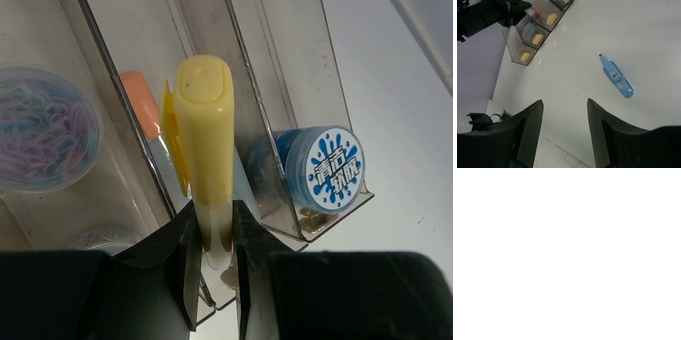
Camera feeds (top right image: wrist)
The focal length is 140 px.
To be in line with the blue pen seen at (617, 76), the fingertips should slide 103 mm to the right.
From the lens, the blue pen seen at (617, 76) is about 282 mm away.
